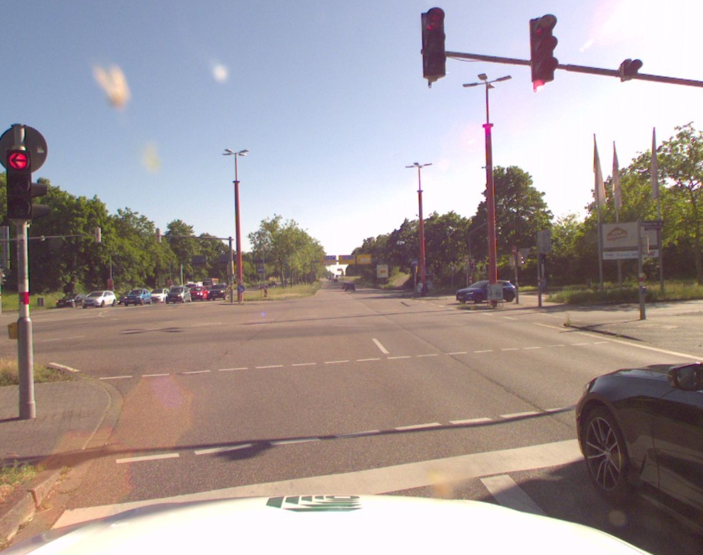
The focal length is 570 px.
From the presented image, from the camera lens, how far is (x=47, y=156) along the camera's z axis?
6.77 metres

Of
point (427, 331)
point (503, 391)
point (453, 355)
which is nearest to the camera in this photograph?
point (503, 391)

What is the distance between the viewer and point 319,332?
681 inches

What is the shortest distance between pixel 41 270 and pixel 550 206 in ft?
190

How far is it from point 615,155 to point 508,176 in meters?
29.6

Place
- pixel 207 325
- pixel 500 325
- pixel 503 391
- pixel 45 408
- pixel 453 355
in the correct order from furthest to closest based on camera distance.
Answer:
pixel 207 325 > pixel 500 325 > pixel 453 355 > pixel 503 391 > pixel 45 408

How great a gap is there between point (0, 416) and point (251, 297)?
141 ft

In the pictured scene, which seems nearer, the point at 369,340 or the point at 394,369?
the point at 394,369

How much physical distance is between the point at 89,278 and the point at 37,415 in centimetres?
7748

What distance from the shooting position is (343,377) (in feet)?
30.9

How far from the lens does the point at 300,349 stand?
43.0 feet

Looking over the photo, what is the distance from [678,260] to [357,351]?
7331 cm

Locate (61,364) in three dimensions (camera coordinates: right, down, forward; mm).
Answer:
(-5922, 1760, 11128)

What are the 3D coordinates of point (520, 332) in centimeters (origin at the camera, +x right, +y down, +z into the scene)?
(473, 156, 1673)

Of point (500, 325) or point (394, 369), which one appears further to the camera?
point (500, 325)

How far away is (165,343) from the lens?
14.8 meters

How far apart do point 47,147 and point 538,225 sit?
62649mm

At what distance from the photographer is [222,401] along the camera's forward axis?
25.0 feet

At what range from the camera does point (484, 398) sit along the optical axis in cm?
764

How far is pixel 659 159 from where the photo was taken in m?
35.2

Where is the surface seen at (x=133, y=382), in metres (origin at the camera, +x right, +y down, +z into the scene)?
(-3.64, 1.71, 9.15)

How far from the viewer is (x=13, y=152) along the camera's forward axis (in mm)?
6235

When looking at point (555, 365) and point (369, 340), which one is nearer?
point (555, 365)
